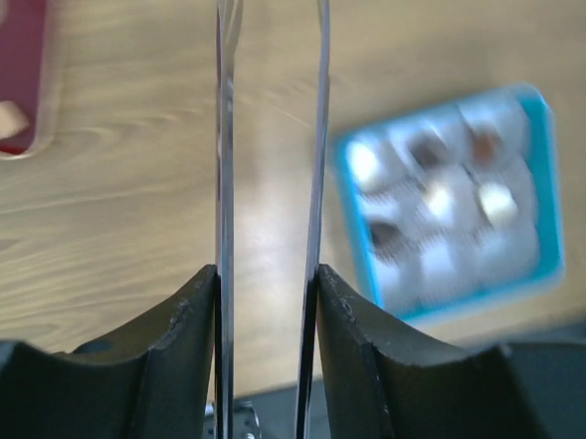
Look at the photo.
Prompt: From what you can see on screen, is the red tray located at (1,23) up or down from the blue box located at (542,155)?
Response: Up.

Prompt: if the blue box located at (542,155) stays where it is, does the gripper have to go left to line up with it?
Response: Nope.

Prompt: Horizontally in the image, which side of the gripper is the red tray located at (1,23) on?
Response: Left.

